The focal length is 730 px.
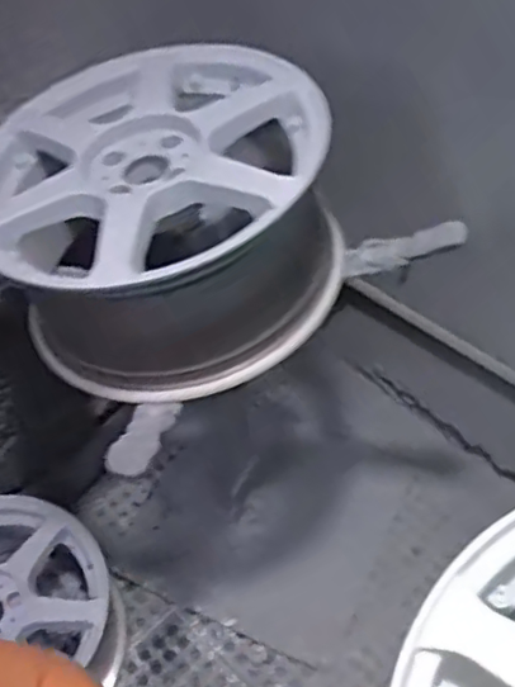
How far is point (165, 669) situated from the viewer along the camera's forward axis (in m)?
1.409

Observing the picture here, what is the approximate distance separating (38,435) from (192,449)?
385mm

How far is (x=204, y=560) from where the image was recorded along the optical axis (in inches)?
62.47

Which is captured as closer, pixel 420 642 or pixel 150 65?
pixel 420 642

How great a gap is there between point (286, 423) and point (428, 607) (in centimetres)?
136.6

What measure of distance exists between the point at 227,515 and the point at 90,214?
3.199 ft

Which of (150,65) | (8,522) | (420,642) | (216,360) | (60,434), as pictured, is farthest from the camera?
(60,434)

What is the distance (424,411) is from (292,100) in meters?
1.000

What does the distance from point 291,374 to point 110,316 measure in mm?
1030

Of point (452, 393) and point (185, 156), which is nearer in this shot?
point (185, 156)

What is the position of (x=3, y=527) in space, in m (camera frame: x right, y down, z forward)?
(-0.508, 0.369, 1.419)

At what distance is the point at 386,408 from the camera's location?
5.828 ft

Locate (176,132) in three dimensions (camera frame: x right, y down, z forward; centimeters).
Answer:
(-9.8, -25.6, 91.1)

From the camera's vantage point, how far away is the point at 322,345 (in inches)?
70.25

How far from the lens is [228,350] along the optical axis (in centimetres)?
87.8

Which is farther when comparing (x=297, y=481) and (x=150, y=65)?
(x=297, y=481)

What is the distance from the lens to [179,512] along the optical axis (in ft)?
5.382

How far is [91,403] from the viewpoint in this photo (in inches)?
61.90

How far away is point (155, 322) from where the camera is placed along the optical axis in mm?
852

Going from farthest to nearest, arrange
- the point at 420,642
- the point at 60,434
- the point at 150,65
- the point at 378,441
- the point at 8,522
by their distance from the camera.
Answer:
the point at 378,441, the point at 60,434, the point at 8,522, the point at 150,65, the point at 420,642

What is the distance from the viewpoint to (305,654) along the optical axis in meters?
1.420

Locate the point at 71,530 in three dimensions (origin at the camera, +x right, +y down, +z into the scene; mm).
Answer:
(-363, 366, 1390)

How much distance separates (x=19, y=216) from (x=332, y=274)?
1.250 feet
